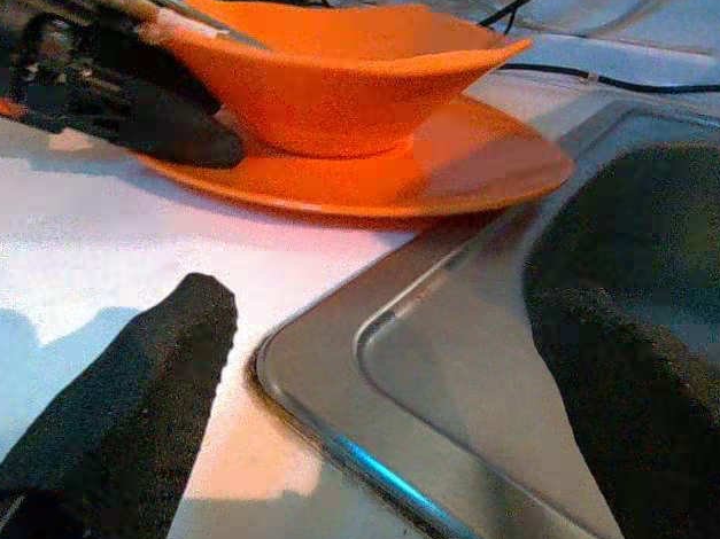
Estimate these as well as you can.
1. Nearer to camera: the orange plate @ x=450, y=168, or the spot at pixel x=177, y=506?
The spot at pixel x=177, y=506.
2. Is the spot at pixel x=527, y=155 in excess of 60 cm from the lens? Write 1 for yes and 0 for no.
0
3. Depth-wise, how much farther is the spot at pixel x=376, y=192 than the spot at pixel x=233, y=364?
7.9 cm.
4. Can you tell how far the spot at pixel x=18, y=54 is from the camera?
14.9 cm.
